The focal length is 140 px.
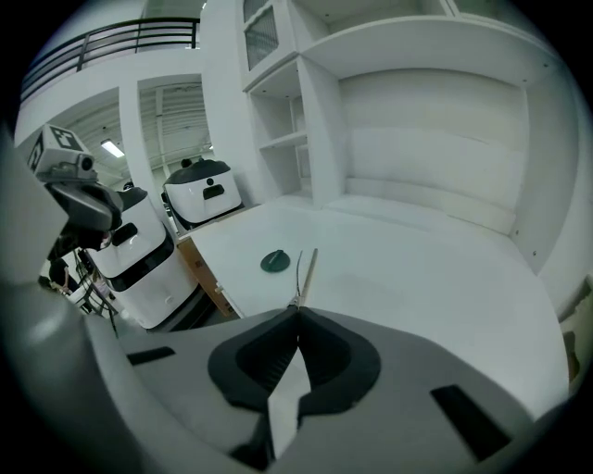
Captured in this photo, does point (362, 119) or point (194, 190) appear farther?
point (194, 190)

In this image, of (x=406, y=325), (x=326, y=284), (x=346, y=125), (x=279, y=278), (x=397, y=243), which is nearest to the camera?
(x=406, y=325)

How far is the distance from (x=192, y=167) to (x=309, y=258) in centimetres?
105.9

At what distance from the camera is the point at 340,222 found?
14.68 inches

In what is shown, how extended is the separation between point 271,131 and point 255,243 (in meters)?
0.530

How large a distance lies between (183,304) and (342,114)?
1.437m

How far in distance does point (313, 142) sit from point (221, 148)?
140.4 cm

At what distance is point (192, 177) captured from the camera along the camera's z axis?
782 mm

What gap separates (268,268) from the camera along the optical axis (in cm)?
24.1

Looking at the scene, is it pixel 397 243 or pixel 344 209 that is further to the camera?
pixel 344 209

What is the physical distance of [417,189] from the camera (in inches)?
15.62

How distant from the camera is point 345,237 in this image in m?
0.309

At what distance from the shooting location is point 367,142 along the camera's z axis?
1.469 feet

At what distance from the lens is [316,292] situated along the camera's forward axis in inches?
7.68

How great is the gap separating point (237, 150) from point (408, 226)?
1.343 m

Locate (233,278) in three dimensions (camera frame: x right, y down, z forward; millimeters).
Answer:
(-116, 73, 236)

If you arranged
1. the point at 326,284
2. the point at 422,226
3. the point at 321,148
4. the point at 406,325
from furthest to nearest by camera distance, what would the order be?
the point at 321,148, the point at 422,226, the point at 326,284, the point at 406,325

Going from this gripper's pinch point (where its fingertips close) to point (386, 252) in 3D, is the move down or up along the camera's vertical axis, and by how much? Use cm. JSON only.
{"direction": "up", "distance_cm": 2.6}

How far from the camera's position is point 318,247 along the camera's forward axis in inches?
11.33

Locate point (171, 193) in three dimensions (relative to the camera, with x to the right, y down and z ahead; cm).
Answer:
(-91.2, -32.8, 78.7)

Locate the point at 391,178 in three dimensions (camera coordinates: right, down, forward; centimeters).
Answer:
(35.6, -22.9, 45.1)

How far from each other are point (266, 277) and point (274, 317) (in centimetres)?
14.7

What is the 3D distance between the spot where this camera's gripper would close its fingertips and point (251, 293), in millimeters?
121

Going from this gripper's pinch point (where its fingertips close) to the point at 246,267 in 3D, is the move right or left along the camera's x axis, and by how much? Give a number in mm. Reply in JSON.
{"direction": "left", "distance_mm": 94}

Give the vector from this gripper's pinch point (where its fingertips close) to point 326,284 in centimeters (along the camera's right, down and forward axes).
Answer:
(5.1, 1.7, 9.8)

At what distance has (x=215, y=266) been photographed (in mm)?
272

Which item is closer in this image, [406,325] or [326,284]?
[406,325]
